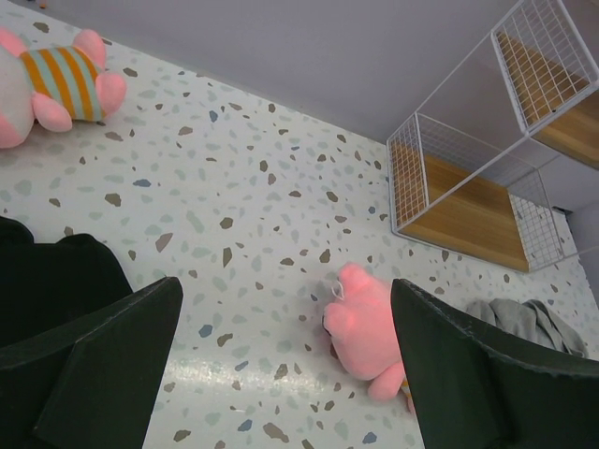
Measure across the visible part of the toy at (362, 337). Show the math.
Actual span ≈ 15.5 cm
Edge pixels: (348, 264), (374, 399)
Apparent span = √((374 − 348)² + (399 − 264)²) = 137 px
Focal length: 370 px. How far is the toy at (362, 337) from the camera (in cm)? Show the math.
Depth = focal length × actual span / apparent span = 370 × 15.5 / 137 = 41.9 cm
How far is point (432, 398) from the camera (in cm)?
10.2
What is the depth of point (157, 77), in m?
0.514
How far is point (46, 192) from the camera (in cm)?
38.3
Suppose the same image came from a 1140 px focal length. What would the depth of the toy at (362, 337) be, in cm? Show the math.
Depth = focal length × actual span / apparent span = 1140 × 15.5 / 137 = 129.0 cm
